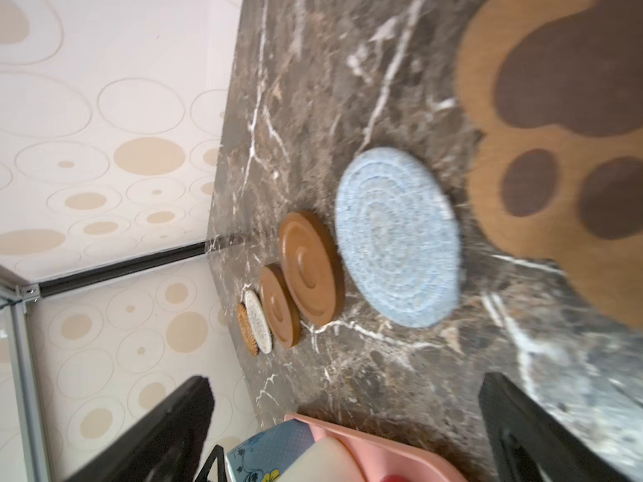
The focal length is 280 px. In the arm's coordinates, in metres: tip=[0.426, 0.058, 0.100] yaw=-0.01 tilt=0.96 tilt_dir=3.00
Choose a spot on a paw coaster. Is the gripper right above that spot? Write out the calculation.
Paw coaster: pixel (597, 154)
Going straight down, the gripper lands at: (482, 299)
Offset right in the image ~ 0.030 m
Offset up in the image ~ 0.069 m
Image right, in the arm's axes = (cos(yaw), sin(yaw)) = (cos(-0.01), sin(-0.01)) = (1.000, -0.010)
Image up, in the arm's axes = (-sin(yaw), cos(yaw)) = (0.010, 1.000)
Move = offset right * image right + offset up * image up = 0.030 * (1.000, -0.010) + 0.069 * (0.010, 1.000) = (0.031, 0.069) m
Target = tip + move = (0.426, 0.058) + (0.031, 0.069) = (0.457, 0.127) m
Distance to move = sqrt(0.031**2 + 0.069**2) = 0.076 m
Lined up (within 0.02 m)? 0.076 >= 0.02, so no
